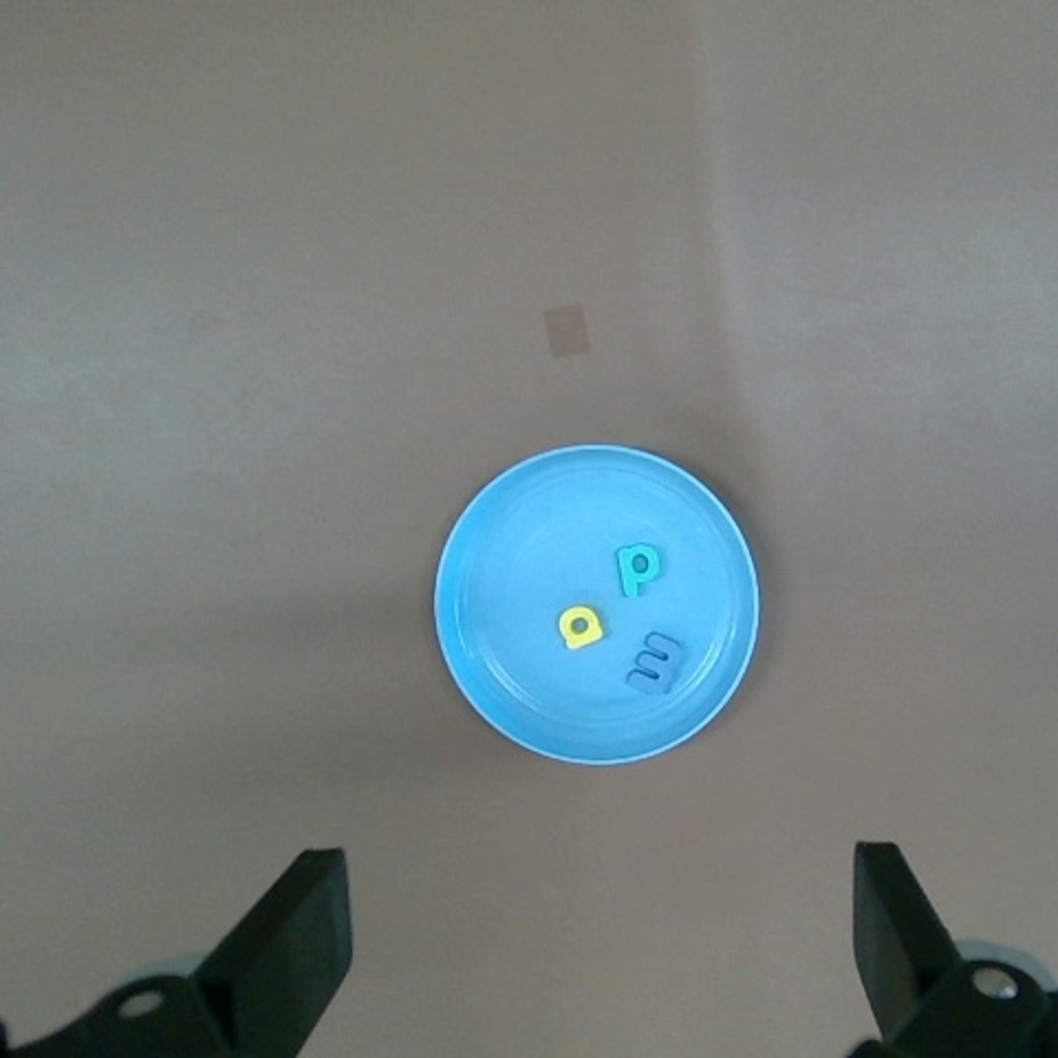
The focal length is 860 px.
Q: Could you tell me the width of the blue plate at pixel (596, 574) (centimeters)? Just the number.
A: 19.7
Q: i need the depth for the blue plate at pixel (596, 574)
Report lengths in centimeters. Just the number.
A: 53.8
